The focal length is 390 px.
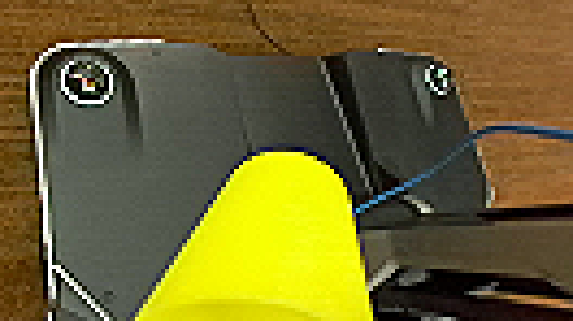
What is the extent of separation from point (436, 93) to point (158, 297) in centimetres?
65.0

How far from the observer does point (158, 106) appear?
471mm

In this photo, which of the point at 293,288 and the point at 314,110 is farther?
the point at 314,110

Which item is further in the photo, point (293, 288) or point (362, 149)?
point (362, 149)

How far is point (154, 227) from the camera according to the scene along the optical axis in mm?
424

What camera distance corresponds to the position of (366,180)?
0.588m

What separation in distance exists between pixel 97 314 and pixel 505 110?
1.045m

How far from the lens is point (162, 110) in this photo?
471 millimetres

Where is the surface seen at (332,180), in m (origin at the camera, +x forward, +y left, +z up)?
(0.157, -0.018, -0.008)

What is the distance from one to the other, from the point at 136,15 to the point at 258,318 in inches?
24.18

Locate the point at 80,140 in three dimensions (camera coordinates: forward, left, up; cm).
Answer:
(42.3, 21.9, 2.1)

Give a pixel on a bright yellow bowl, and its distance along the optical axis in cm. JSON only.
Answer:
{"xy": [262, 279], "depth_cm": 10.6}

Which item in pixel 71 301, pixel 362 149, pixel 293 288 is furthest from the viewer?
pixel 362 149

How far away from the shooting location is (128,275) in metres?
0.399

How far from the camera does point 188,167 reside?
460 millimetres

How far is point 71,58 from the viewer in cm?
44.2

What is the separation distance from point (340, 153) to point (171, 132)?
10.06 inches

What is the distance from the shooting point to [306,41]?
0.719 meters
